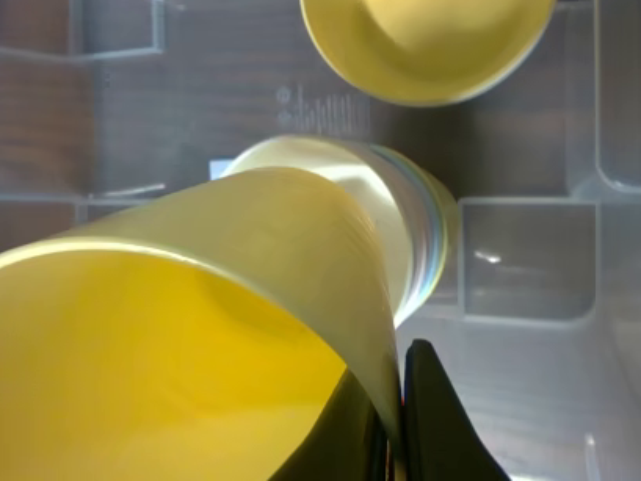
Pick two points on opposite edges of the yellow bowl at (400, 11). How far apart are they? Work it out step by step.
Physical span: about 11.3 cm
Endpoints: (303, 11), (552, 11)
Apparent span = 552 - 303 = 249 px
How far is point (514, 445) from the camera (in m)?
0.29
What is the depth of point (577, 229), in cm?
27.5
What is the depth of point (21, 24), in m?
0.39
